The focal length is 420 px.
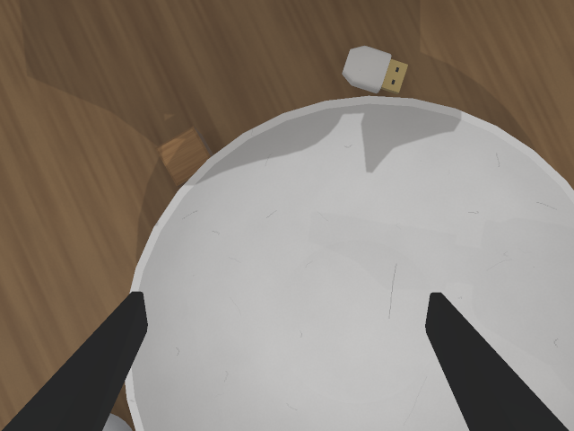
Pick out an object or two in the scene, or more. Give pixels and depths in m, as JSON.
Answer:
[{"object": "bowl", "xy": [351, 271], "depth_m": 0.201}, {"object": "block", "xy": [184, 154], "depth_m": 0.187}, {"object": "plug", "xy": [374, 70], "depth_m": 0.198}]

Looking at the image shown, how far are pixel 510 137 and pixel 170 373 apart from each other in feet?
0.531

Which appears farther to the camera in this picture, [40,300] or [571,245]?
[40,300]

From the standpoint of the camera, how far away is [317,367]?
0.201 m

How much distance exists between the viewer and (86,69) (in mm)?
208

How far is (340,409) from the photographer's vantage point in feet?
0.657

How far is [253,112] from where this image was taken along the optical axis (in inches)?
8.16

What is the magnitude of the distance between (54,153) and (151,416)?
131 millimetres

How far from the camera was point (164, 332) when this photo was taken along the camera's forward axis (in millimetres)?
174

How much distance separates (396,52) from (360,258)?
0.101 m

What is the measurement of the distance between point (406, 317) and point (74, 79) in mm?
198

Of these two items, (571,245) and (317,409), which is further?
(317,409)

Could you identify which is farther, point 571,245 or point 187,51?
point 187,51

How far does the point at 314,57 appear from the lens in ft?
0.680

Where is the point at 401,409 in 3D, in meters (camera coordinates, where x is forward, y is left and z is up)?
(0.199, -0.054, -0.091)

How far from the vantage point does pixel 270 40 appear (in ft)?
0.681

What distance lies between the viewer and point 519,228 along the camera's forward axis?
0.179 meters

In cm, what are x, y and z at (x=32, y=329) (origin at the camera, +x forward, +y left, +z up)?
(20.6, 12.4, -5.5)
